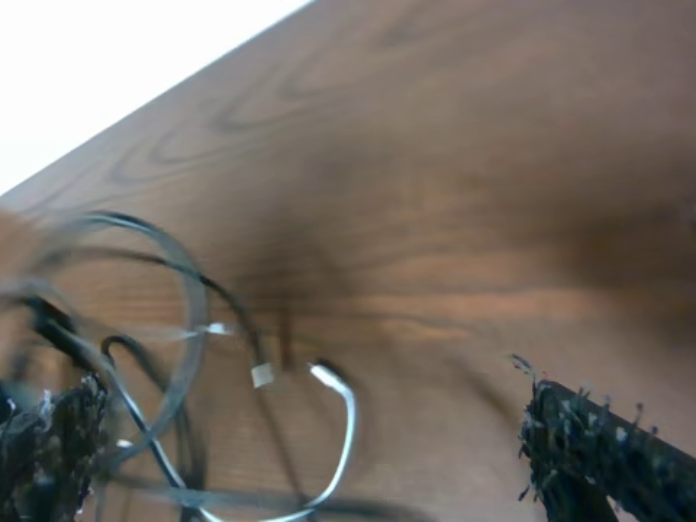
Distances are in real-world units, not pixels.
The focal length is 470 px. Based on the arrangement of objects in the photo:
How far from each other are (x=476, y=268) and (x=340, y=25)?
276 millimetres

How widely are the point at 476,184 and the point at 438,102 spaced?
0.07m

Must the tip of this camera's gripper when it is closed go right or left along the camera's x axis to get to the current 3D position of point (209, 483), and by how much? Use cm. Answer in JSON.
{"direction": "left", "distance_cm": 8.7}

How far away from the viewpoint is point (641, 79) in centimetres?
26.2

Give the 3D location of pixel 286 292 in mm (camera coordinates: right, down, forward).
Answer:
(-46, 23, 346)

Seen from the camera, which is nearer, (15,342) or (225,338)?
(225,338)

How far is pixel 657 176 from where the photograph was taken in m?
0.24

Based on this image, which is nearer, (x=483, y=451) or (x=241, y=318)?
(x=483, y=451)

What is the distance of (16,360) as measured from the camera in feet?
1.82

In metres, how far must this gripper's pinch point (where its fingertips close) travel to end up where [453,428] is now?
0.17

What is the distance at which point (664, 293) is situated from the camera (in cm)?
22.2

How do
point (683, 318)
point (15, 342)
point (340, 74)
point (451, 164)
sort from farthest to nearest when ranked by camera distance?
point (15, 342) → point (340, 74) → point (451, 164) → point (683, 318)

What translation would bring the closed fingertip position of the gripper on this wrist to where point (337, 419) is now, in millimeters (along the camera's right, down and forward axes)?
(3, 62, 192)

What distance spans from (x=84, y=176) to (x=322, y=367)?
1.716ft

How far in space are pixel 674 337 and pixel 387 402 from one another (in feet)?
0.46

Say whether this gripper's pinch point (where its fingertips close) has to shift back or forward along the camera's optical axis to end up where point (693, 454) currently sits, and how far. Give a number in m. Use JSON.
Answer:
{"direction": "forward", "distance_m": 0.104}

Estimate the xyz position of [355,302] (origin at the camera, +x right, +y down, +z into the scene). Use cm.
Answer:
(0.4, 2.7, 31.0)

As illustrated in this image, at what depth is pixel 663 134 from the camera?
0.25m

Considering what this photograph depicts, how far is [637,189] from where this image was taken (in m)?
0.24

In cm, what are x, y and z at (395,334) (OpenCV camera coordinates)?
(2.7, 4.4, 28.6)

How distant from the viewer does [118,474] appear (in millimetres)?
376

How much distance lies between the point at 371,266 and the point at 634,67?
18.0cm

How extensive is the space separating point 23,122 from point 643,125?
751mm

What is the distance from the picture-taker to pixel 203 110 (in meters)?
0.51

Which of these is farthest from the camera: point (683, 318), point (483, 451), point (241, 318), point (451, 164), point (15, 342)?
point (15, 342)

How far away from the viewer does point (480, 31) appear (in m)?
0.33

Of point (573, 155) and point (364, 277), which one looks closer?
point (573, 155)
